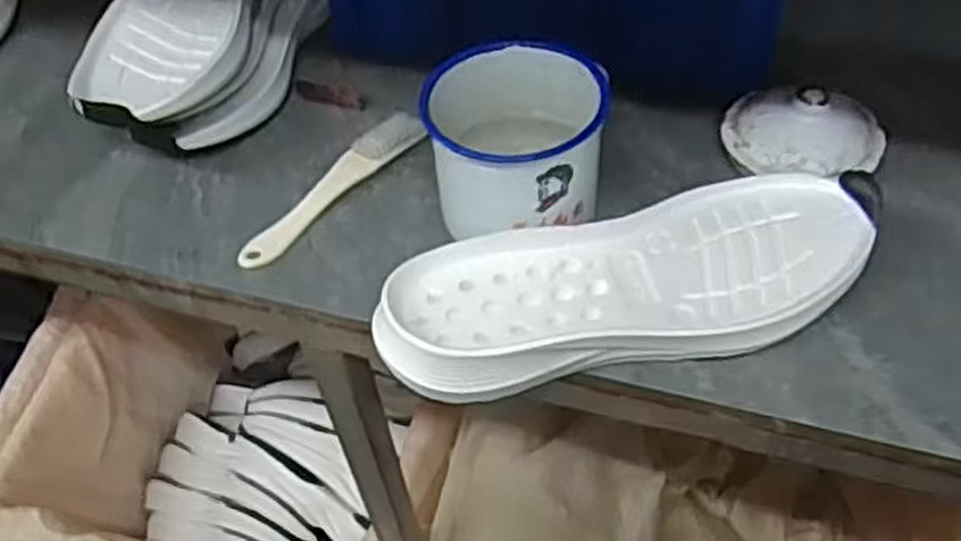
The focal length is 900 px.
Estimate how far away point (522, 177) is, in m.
0.51
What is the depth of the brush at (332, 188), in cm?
60.8
